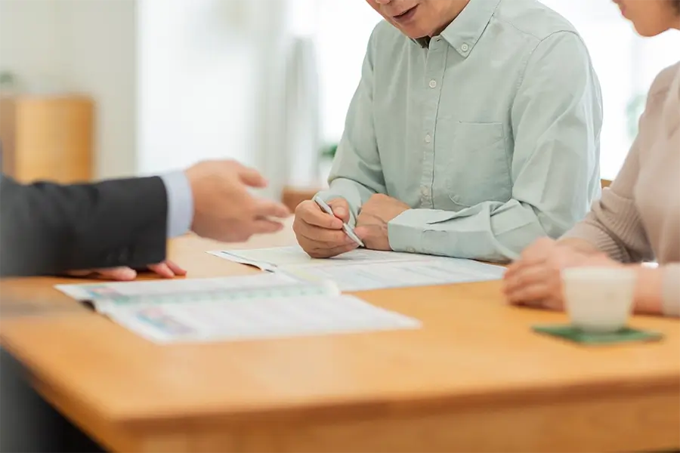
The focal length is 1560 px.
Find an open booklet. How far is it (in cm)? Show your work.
Position in the image: (234, 309)
Edges: (59, 288), (418, 324)
Apparent size = sqrt((418 - 59)^2 + (324 - 288)^2) = 361 px
Actual size: about 42.6 cm
Distance = focal length * actual size / apparent size = 1560 * 42.6 / 361 = 184.1 cm
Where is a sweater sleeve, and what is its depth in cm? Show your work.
Position in the image: (621, 205)
Edges: (609, 255), (657, 80)
Apparent size = sqrt((657 - 609)^2 + (255 - 80)^2) = 181 px
Actual size: about 26.2 cm
Distance = focal length * actual size / apparent size = 1560 * 26.2 / 181 = 225.8 cm
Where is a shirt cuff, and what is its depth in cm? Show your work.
Position in the image: (178, 203)
Edges: (177, 171), (180, 235)
Apparent size = sqrt((180 - 177)^2 + (235 - 171)^2) = 64 px
Actual size: about 7.7 cm
Distance = focal length * actual size / apparent size = 1560 * 7.7 / 64 = 187.7 cm
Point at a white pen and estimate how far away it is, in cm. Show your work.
Position in the image: (344, 225)
Edges: (314, 196), (364, 246)
Apparent size = sqrt((364 - 314)^2 + (246 - 196)^2) = 71 px
Actual size: about 10.7 cm
Distance = focal length * actual size / apparent size = 1560 * 10.7 / 71 = 235.1 cm
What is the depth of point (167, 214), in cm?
188.4
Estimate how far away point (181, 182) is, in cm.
190.3
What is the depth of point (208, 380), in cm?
151.8
